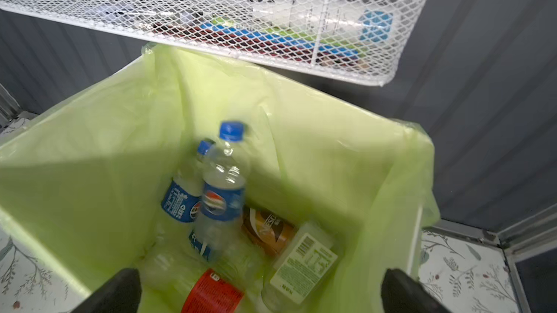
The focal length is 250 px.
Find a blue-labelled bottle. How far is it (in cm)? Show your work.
Location: (227, 165)
Edge pixels: (209, 261), (237, 121)
Apparent size = sqrt((237 - 209)^2 + (261 - 121)^2) = 143 px
Real size ≈ 20.9 cm
Distance from the camera = focal length * real size / apparent size = 250 * 20.9 / 143 = 36.5 cm
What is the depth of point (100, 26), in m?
0.23
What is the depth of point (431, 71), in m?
0.31
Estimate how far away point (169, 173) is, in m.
0.37
